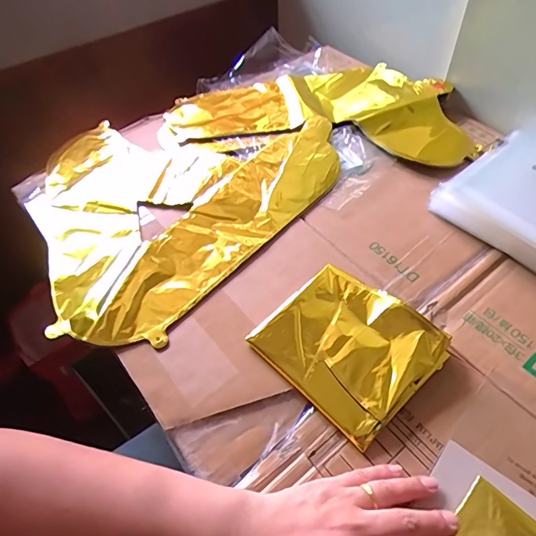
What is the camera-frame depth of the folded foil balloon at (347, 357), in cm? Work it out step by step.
Opposite edges: (295, 292), (408, 401)
True size across the view: about 14.2 cm
Apparent size = sqrt((408 - 295)^2 + (401 - 292)^2) = 157 px
Focal length: about 430 px
Depth = focal length * true size / apparent size = 430 * 14.2 / 157 = 38.9 cm
